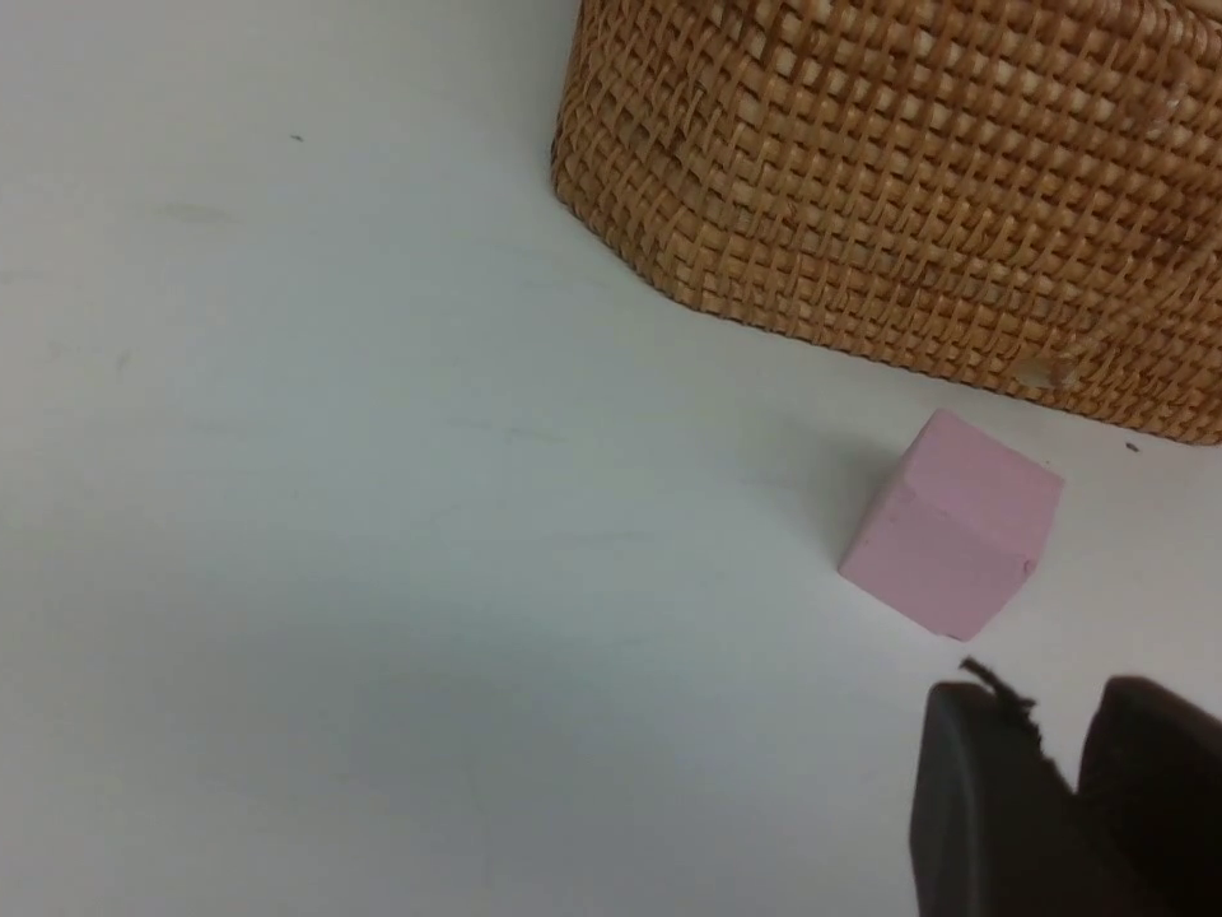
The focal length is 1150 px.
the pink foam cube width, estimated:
3.5 cm.
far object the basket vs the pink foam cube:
The basket.
